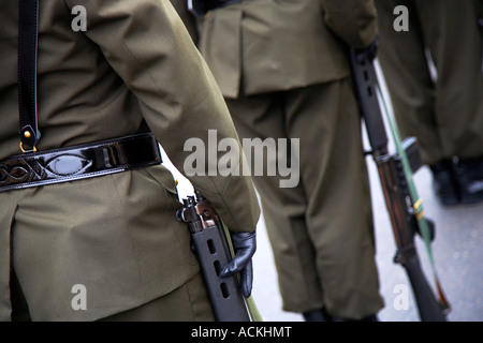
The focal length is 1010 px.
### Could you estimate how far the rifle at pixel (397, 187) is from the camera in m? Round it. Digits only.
3.1

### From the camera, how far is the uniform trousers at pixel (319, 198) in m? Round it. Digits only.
3.1

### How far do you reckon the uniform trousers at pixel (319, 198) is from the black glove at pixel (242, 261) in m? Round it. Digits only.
0.8

